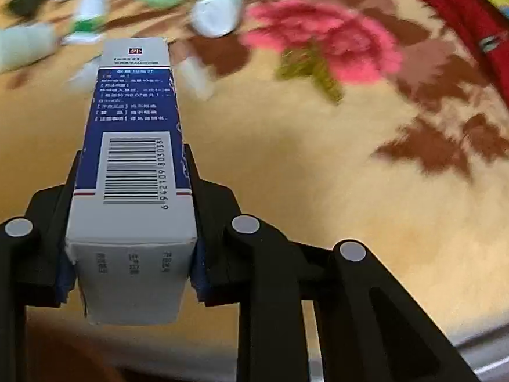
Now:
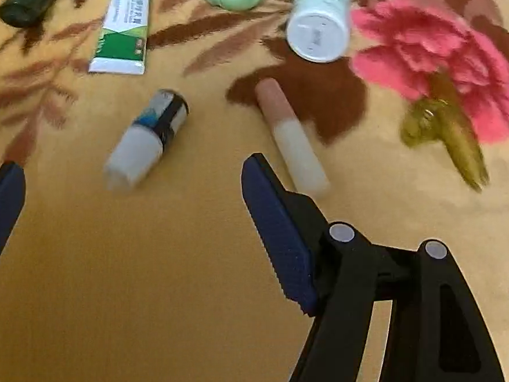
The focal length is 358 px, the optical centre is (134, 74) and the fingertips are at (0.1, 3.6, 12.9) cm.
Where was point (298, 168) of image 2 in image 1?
[190, 85]
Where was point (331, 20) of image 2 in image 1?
[219, 7]
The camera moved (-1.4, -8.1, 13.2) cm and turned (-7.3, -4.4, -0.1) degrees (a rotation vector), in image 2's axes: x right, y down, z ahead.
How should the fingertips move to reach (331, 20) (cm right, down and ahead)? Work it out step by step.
Same point in image 1: (219, 7)
Lens distortion: too large to triangulate
Estimated depth ≈ 21.4 cm
Right of the camera ≈ 13.4 cm
Down from the camera ≈ -3.6 cm
From the fingertips = (right, down, depth) − fingertips = (13.4, -3.6, 21.4) − (0.1, 3.6, 12.9) = (13.3, -7.2, 8.5) cm
Between the fingers? no
